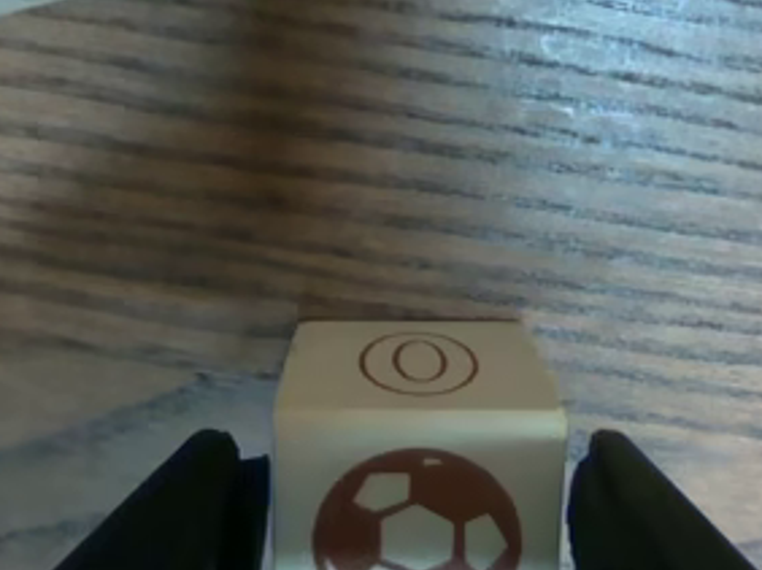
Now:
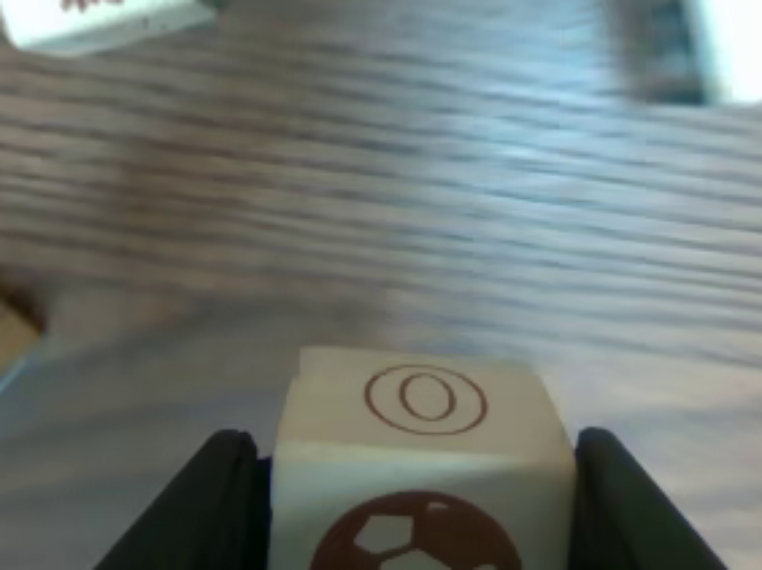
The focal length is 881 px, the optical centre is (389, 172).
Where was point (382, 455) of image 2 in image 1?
moved
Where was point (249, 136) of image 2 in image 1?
[260, 134]
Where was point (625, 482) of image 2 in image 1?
on the gripper
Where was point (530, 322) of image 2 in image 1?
[667, 404]
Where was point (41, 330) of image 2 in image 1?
out of view
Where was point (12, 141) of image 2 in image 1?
out of view
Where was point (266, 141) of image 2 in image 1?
[284, 142]
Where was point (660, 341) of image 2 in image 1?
out of view
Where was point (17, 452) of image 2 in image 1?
out of view
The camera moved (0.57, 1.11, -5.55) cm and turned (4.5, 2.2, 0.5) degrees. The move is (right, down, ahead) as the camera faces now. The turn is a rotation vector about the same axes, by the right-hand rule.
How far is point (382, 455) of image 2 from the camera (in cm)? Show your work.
Match in image 1: it moved, so can't triangulate
Depth by eye ≈ 8.2 cm
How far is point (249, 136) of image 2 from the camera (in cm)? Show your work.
Match in image 1: (260, 134)
Lens distortion: small
Without the rotation = (260, 134) rotated by (-4.5, -2.2, -0.5) degrees = (225, 204)
Parallax in y = 204 - 136 = 68 px
Pixels from centre = 204 - 172 = 32 px
Depth = (focal length × move down - pixels from centre × move ahead) / parallax = (881 × 1.11 - 32 × (-5.55)) / 68 = (977.91 - (-177.6)) / 68 = 1155.51 / 68 = 17.0 cm
